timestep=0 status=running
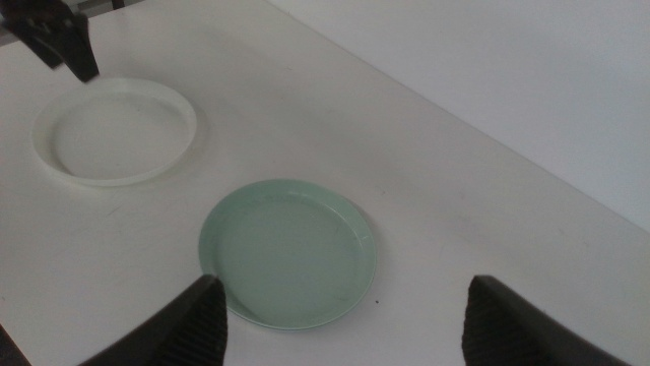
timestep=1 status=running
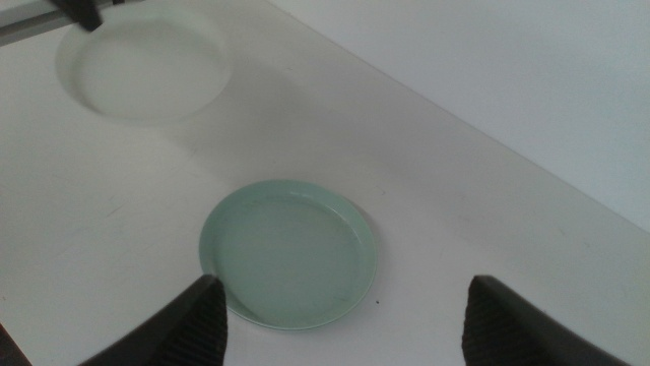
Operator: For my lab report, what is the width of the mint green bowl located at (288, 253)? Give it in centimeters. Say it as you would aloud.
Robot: nineteen centimetres
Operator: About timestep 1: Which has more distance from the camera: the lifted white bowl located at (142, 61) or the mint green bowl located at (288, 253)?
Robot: the lifted white bowl
